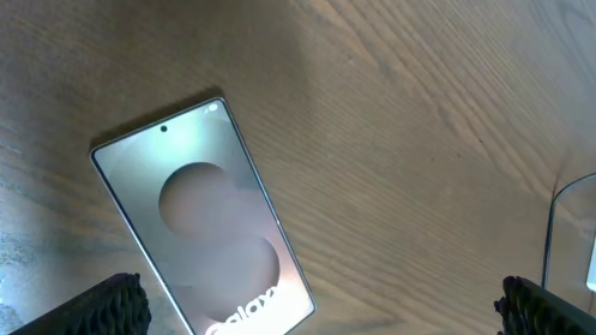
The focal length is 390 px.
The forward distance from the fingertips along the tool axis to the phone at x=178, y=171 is 0.124 metres.
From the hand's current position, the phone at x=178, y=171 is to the left.
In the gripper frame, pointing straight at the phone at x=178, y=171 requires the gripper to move down.
